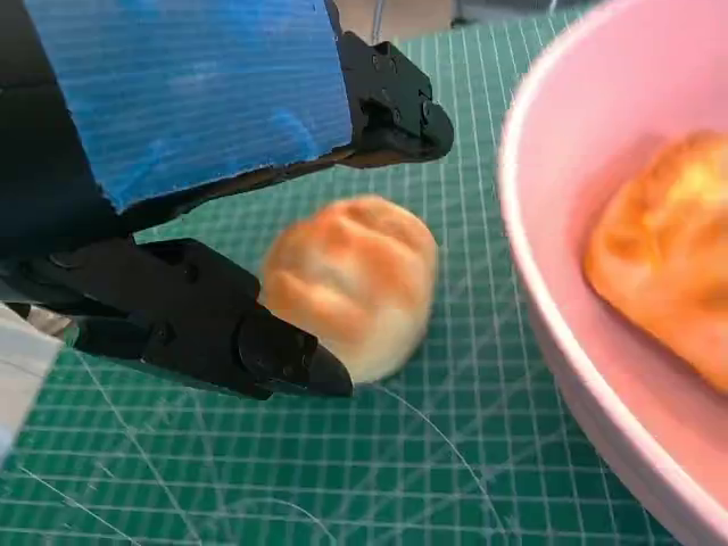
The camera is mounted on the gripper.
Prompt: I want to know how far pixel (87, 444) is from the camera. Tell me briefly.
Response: The picture puts pixel (87, 444) at a depth of 19.0 cm.

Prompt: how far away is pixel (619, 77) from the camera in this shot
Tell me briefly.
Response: Pixel (619, 77) appears at a camera distance of 14.0 cm.

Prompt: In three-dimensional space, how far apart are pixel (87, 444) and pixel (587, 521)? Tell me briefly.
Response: The Euclidean distance from pixel (87, 444) to pixel (587, 521) measures 19.7 cm.

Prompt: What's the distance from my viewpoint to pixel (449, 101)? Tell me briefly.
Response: Looking through the camera, pixel (449, 101) is about 28.3 cm away.

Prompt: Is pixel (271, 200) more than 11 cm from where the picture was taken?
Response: yes

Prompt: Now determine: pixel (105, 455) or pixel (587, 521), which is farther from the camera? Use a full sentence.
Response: Of the pair pixel (105, 455) and pixel (587, 521), the one farther out is pixel (105, 455).

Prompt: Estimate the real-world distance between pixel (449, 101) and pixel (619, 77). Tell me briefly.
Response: Straight-line distance, pixel (449, 101) to pixel (619, 77): 15.3 cm.

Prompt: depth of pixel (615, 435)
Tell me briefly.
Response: The camera's distance to pixel (615, 435) comes out to 7.4 cm.

